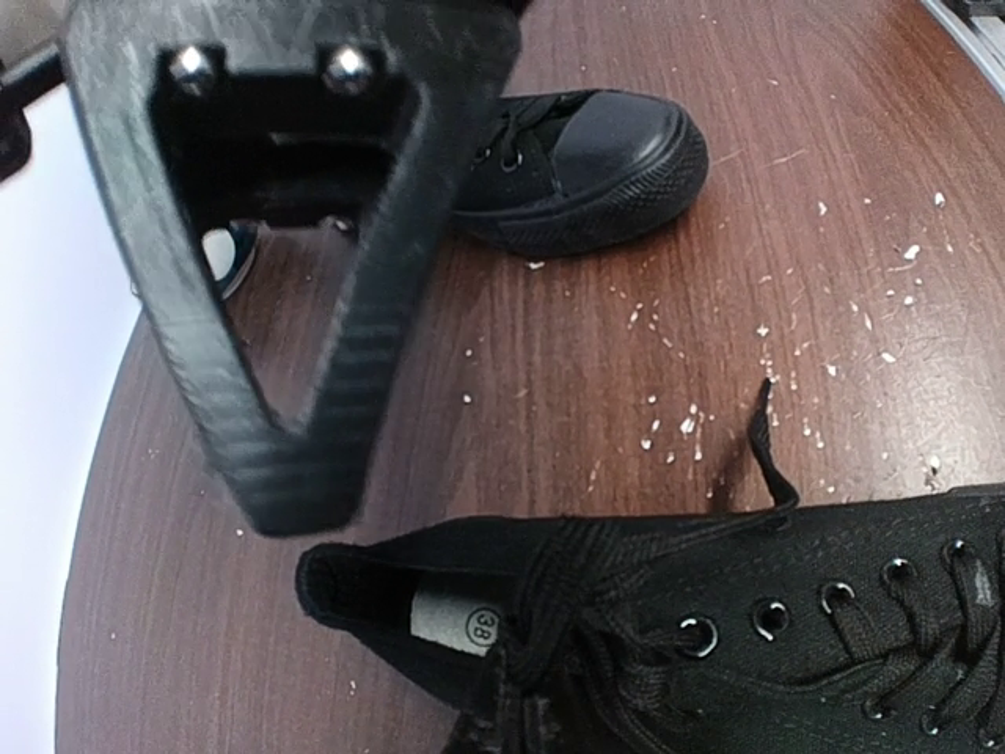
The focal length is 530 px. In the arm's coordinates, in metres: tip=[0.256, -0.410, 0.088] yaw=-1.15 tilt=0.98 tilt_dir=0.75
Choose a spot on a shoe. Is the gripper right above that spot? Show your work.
Shoe: pixel (577, 172)
Going straight down, the gripper lands at: (624, 656)
Gap right in the image ≈ 0.009 m (measured parallel to the ground, though from here the point appears left of the landing spot)
Gap up in the image ≈ 0.166 m
Image right, in the arm's axes = (cos(yaw), sin(yaw)) = (cos(-1.15), sin(-1.15)) = (0.408, -0.913)
Image up, in the arm's axes = (-sin(yaw), cos(yaw)) = (0.913, 0.408)
Move = gap right × image right + gap up × image up = 0.009 × (0.408, -0.913) + 0.166 × (0.913, 0.408) = (0.155, 0.060) m
Target = tip + move = (0.256, -0.410) + (0.155, 0.060) = (0.411, -0.350) m
Length of the move = √(0.155² + 0.060²) = 0.166 m
Lined up (within 0.02 m)? 0.166 ≥ 0.02, so no
